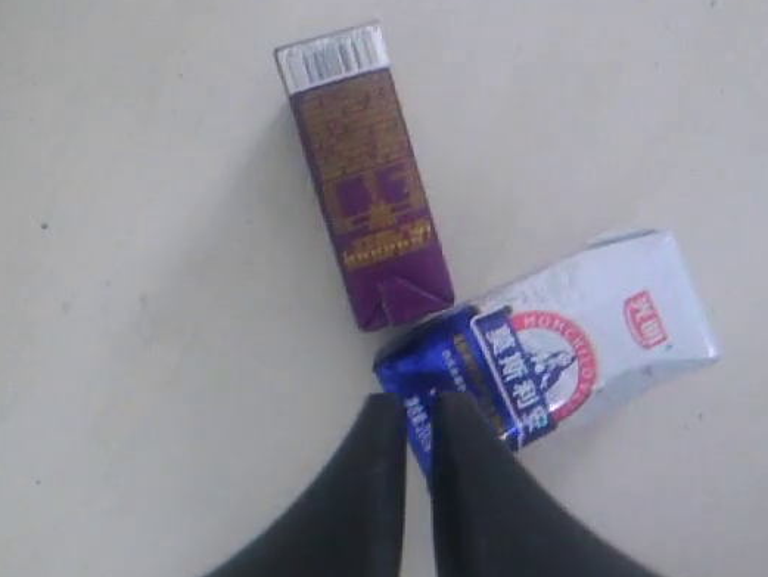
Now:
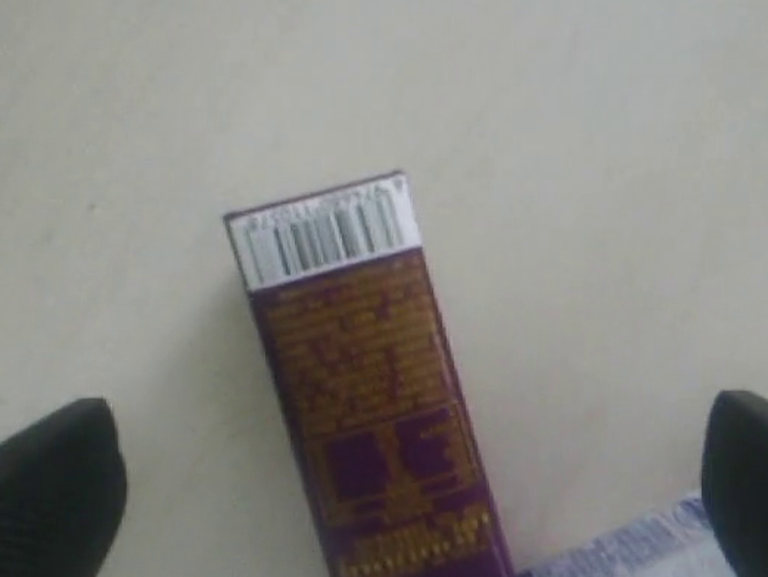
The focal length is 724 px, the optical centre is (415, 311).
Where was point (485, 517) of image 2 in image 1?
[428, 227]
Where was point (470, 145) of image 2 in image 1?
[428, 29]
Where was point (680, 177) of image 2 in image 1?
[566, 49]
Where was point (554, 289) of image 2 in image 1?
[485, 126]
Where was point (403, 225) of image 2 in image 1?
[378, 53]
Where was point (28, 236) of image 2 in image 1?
[140, 93]
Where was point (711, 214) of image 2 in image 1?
[587, 74]
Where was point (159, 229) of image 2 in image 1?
[224, 87]
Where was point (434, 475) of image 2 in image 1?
[398, 202]
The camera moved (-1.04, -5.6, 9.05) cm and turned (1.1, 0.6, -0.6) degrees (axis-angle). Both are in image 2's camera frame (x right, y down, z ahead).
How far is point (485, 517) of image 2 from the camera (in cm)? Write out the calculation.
Match in image 1: (428, 227)
Lens distortion: small
Corrected for the turn = (428, 227) rotated by (-1.1, -0.6, 0.6) degrees = (421, 241)
Shift in y = 241 - 517 = -276 px
Pixels from centre = 241 - 311 = -70 px
Depth = (focal length · move down - pixels from centre · move ahead) / shift = (724 · (-5.6) - (-70) · 9.05) / (-276) = (-4054.4 - (-633.5)) / (-276) = -3420.9 / (-276) = 12.4 cm
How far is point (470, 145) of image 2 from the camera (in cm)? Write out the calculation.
Match in image 1: (428, 29)
Lens distortion: small
Corrected for the turn = (428, 29) rotated by (-1.1, -0.6, 0.6) degrees = (423, 45)
Shift in y = 45 - 145 = -100 px
Pixels from centre = 45 - 311 = -266 px
Depth = (focal length · move down - pixels from centre · move ahead) / shift = (724 · (-5.6) - (-266) · 9.05) / (-100) = (-4054.4 - (-2407.3)) / (-100) = -1647.1 / (-100) = 16.5 cm
